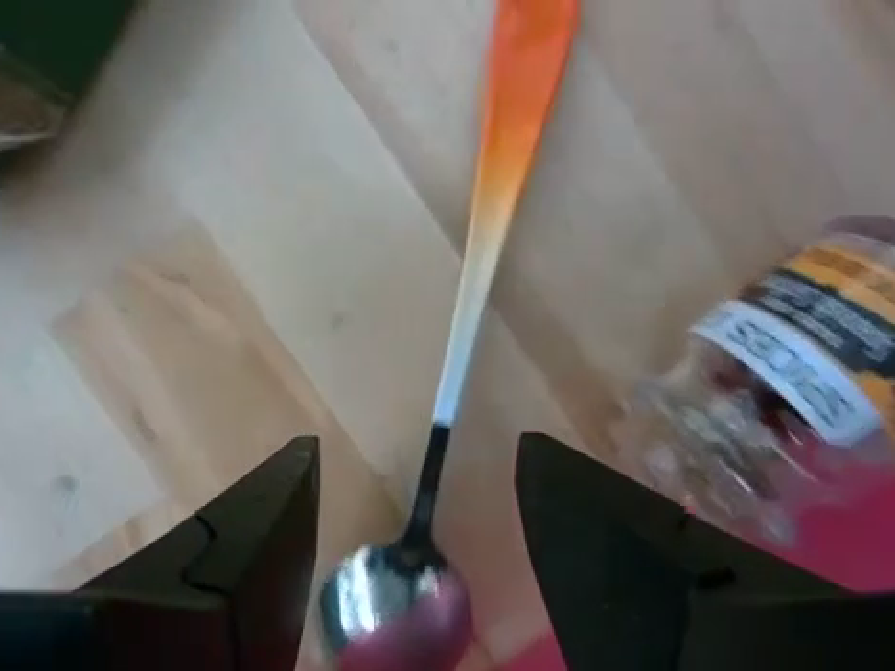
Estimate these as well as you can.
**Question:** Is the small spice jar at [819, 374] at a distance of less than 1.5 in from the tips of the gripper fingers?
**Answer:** nope

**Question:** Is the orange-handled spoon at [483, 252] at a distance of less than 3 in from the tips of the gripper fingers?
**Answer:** yep

